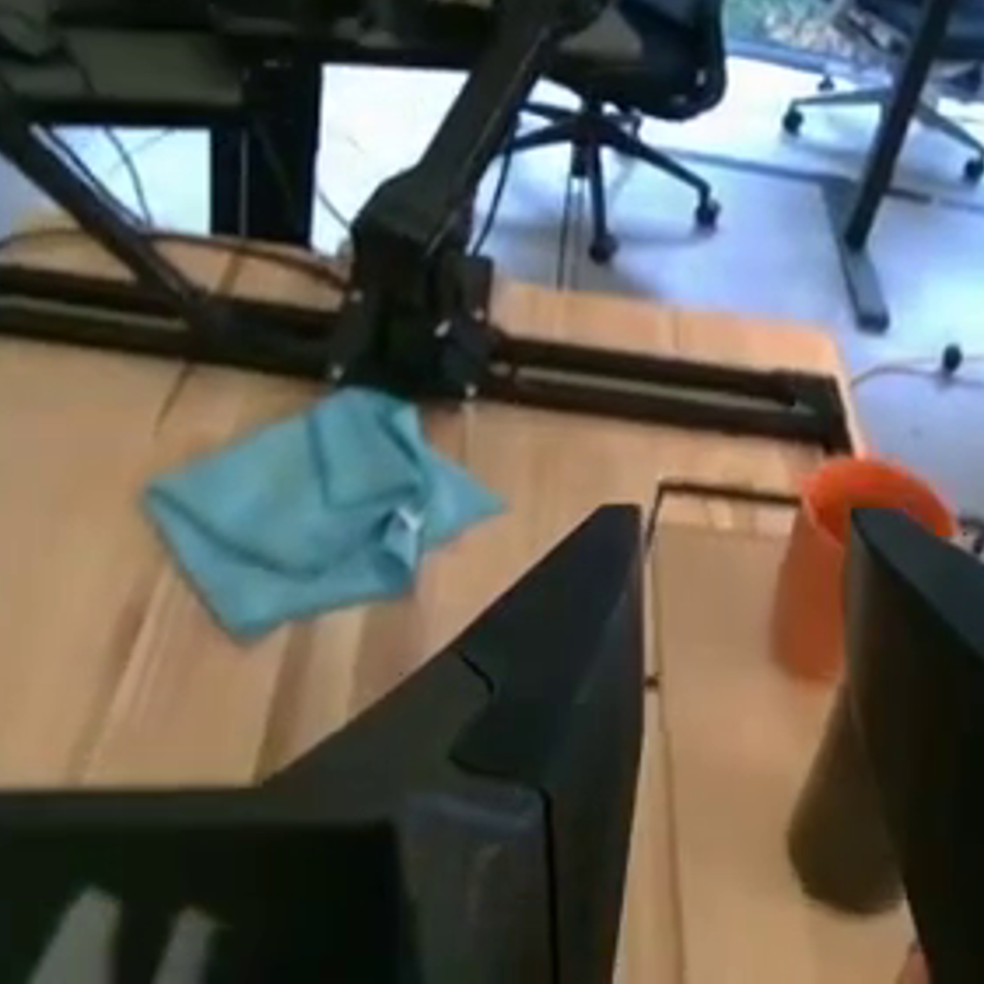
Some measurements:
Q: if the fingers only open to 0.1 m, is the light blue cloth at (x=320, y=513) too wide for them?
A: Yes.
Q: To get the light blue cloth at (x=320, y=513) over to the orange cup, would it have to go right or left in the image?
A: Right.
